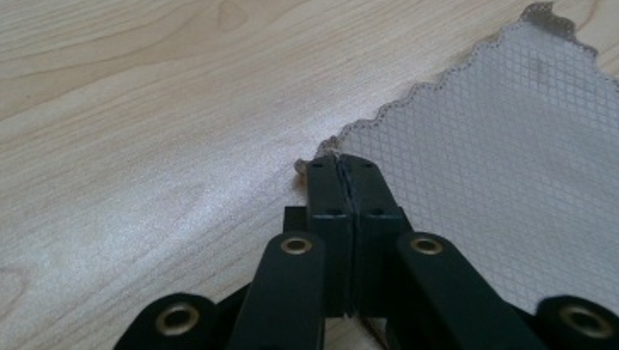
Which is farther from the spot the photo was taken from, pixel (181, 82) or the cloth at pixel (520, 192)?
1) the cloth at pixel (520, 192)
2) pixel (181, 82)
2)
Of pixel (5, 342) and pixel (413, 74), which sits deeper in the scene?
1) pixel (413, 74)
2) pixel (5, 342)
1)
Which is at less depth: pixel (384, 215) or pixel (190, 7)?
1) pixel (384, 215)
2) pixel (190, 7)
1)
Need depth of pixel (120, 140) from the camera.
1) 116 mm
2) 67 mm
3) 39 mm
1)
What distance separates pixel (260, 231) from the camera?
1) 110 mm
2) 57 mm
1)
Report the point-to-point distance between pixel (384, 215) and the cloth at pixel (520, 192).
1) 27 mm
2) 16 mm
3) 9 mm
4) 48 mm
4)
